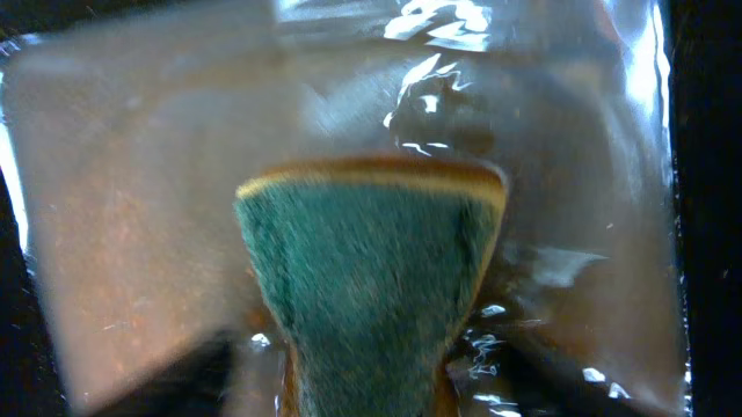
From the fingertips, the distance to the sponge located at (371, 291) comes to 14 millimeters.
